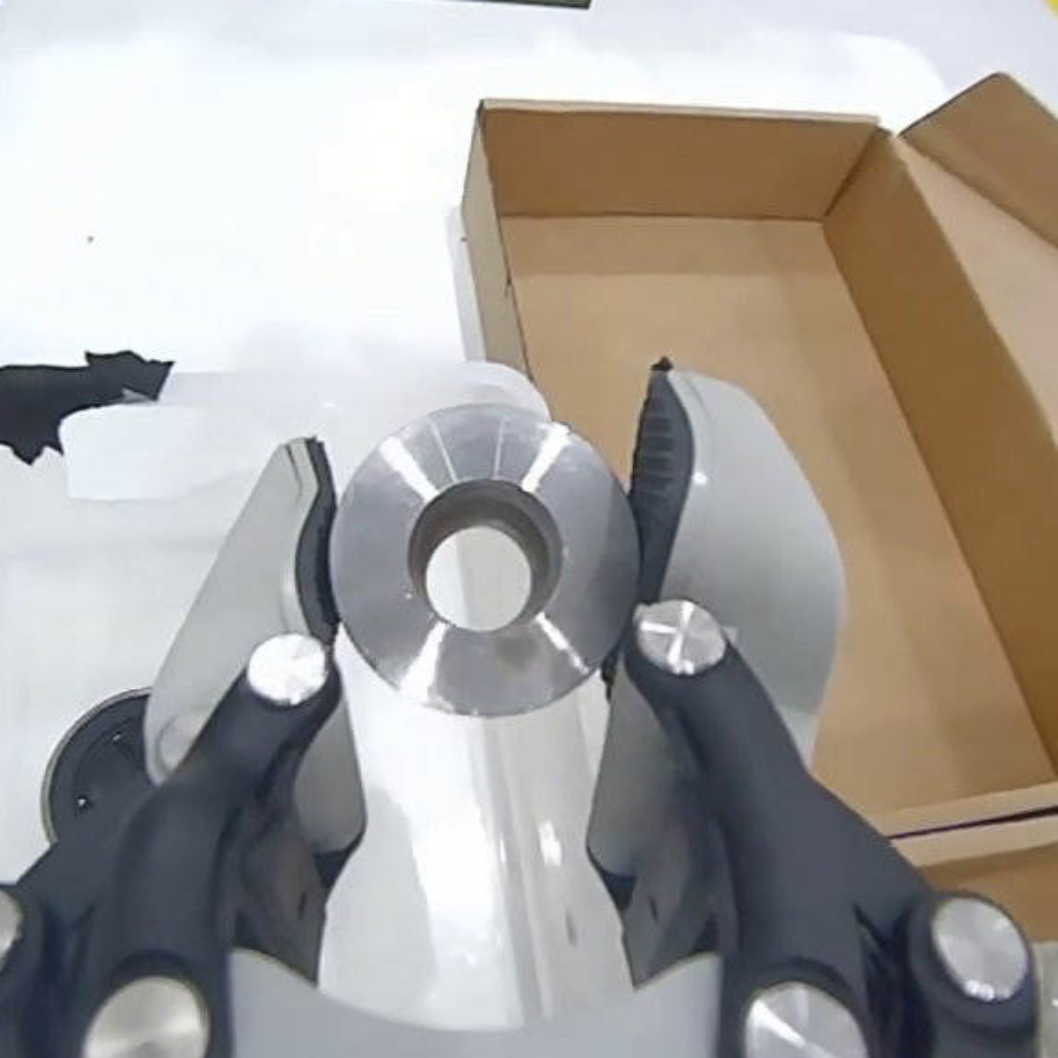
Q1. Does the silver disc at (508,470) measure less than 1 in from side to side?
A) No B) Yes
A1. A

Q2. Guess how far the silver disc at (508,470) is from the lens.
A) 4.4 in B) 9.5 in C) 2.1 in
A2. A

